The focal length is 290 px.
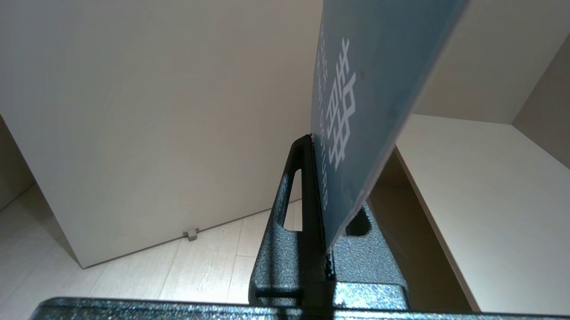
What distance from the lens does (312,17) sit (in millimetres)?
736

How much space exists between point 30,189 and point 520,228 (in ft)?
5.01

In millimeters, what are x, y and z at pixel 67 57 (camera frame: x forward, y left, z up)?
(552, 426, 203)

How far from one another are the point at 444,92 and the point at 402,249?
1.697 ft

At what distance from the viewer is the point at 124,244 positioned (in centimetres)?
86.7

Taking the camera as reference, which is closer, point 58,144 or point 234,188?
point 58,144

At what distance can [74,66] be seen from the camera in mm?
565

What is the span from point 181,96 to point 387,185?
2.623 ft

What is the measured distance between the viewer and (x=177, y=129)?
2.429 ft

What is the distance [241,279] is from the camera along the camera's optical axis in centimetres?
86.3

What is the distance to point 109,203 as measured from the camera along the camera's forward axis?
765mm

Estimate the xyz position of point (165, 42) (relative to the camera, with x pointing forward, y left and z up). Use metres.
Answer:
(0.616, 0.261, 0.259)

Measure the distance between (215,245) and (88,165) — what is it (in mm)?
448

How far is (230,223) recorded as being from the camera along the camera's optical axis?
3.367 ft

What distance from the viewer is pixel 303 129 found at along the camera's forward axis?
941mm

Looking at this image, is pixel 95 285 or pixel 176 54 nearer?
pixel 176 54

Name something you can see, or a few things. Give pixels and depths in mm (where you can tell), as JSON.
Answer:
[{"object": "white door", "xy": [156, 111], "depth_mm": 690}, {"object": "white shelf", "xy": [481, 186], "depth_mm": 664}, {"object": "small grey door stop", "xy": [191, 234], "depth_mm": 949}, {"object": "sign", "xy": [356, 111]}, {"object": "pale wood-look floor", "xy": [201, 270], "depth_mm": 879}]

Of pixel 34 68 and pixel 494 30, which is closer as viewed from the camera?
pixel 34 68
